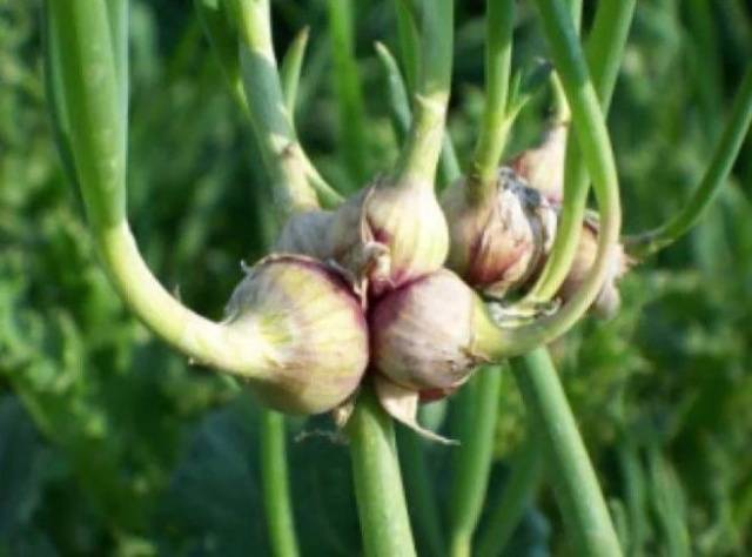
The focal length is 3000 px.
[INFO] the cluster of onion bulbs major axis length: 56 mm
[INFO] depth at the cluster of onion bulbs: 451 mm
